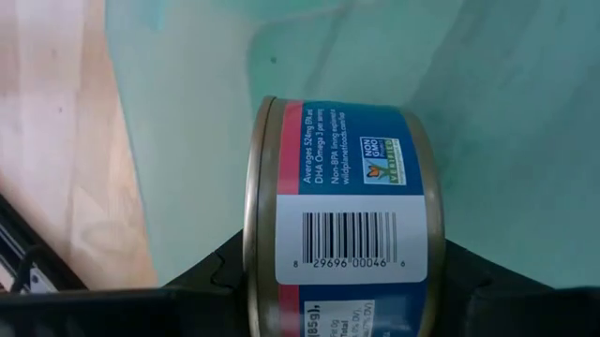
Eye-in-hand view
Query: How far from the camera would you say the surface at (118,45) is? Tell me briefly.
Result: Roughly 22.3 cm from the viewpoint.
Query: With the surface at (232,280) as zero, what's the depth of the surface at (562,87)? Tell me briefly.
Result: Around 4.9 cm deeper.
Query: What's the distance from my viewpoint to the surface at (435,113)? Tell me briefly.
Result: About 13.5 cm from the camera.
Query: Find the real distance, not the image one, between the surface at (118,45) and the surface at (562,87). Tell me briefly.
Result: Roughly 26.6 cm in a straight line.
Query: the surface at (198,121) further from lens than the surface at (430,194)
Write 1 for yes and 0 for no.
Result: 1
